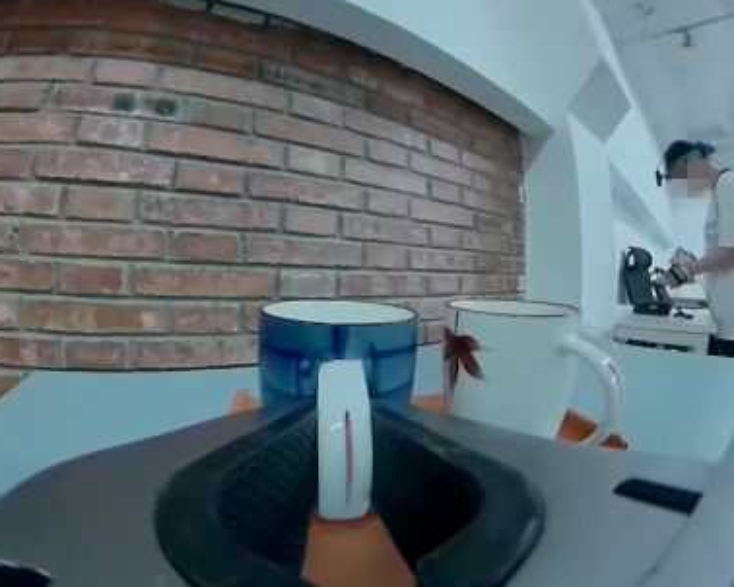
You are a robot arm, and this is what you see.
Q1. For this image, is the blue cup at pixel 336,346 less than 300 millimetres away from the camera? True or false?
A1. True.

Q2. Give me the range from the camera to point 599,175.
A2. 902 millimetres.

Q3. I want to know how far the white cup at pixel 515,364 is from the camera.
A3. 133 millimetres.

